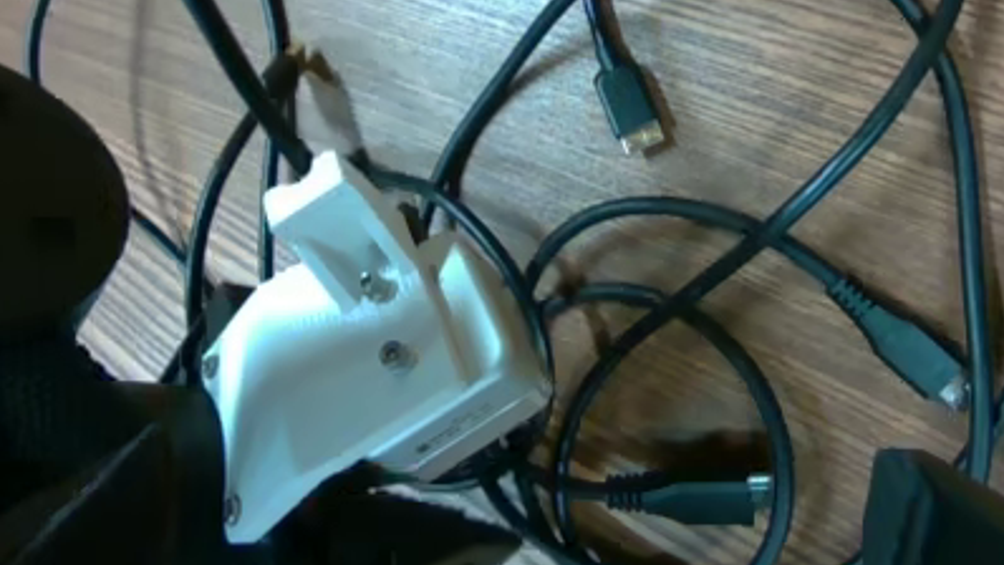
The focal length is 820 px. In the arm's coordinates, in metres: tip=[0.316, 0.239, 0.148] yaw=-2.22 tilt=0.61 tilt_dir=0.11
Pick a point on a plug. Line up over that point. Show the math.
Plug: pixel (705, 490)
Spot straight below the gripper: (769, 311)
Gap right in the picture ≈ -0.016 m
Gap up in the picture ≈ -0.052 m
Picture right, in the arm's axes = (cos(yaw), sin(yaw)) = (cos(-2.22), sin(-2.22)) = (-0.605, -0.797)
Picture up, in the arm's axes = (-sin(yaw), cos(yaw)) = (0.797, -0.605)
Move = gap right × picture right + gap up × picture up = -0.016 × (-0.605, -0.797) + (-0.052) × (0.797, -0.605) = (-0.032, 0.044) m
New position = tip + move = (0.316, 0.239) + (-0.032, 0.044) = (0.284, 0.283) m
Length of the move = √((-0.032)² + 0.044²) = 0.054 m
Lined up before the move (within 0.02 m)? 0.054 ≥ 0.02, so no
